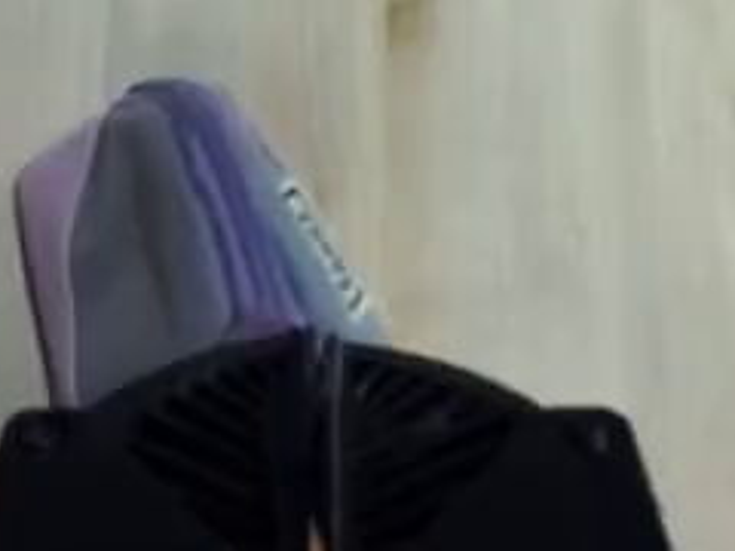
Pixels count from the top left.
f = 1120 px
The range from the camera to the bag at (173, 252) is 24.6 centimeters.
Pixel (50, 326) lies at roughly 30.3 centimeters from the camera.
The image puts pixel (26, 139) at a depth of 31.3 centimeters.
